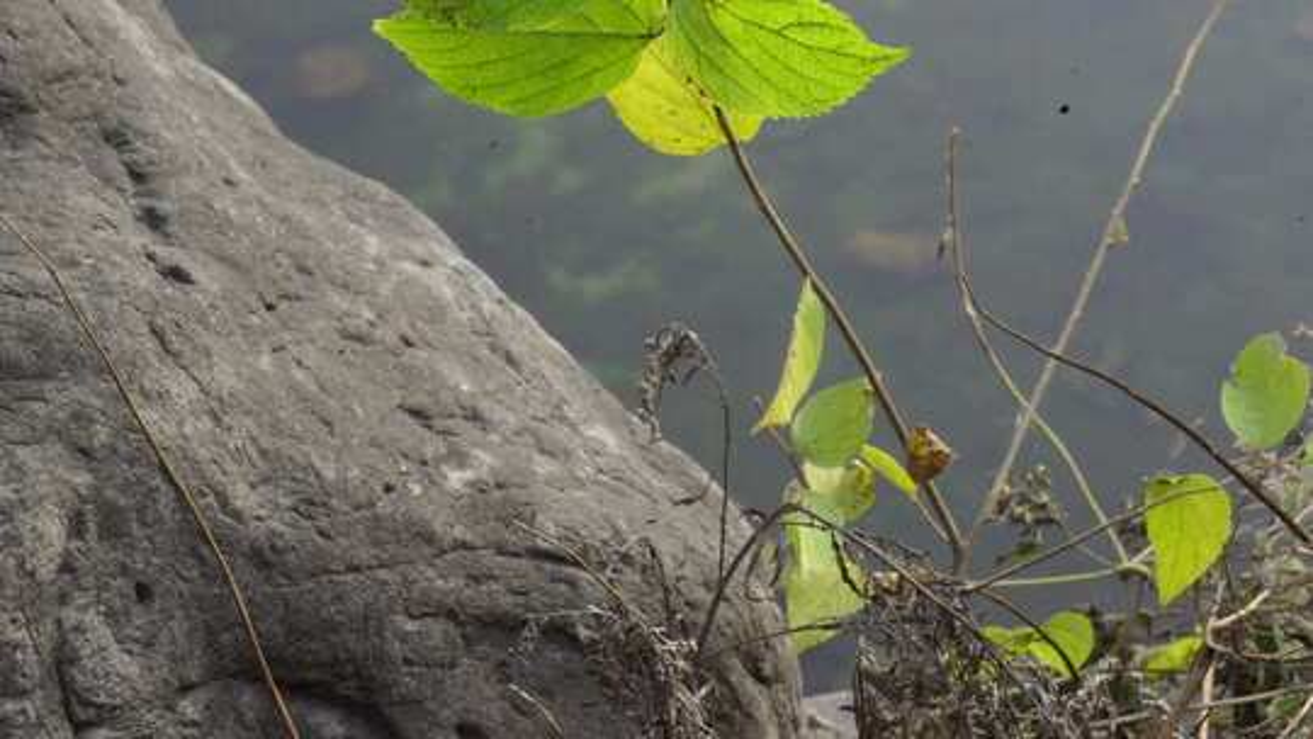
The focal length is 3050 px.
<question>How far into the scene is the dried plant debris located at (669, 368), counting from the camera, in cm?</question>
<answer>97.6 cm</answer>
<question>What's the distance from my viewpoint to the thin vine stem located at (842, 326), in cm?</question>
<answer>101.0 cm</answer>
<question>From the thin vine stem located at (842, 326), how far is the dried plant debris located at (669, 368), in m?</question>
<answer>0.068 m</answer>
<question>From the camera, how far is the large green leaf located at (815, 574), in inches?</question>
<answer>40.7 in</answer>
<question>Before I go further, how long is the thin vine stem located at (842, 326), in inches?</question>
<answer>6.9 in</answer>
